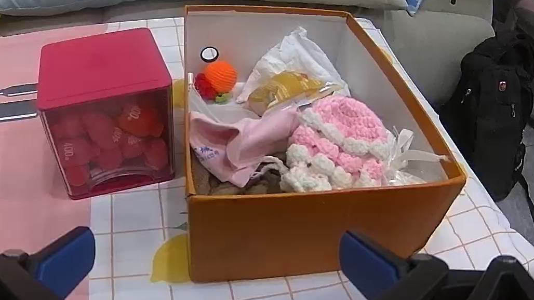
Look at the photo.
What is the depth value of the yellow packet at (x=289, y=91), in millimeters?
376 mm
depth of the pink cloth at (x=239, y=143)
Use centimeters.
28.6 cm
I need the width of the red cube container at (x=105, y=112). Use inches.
4.6 in
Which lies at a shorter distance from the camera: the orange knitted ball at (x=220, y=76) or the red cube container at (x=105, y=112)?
the red cube container
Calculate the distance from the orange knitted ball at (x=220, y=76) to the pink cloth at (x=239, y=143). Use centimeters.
21.0 cm
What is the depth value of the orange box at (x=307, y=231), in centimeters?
27.2 cm
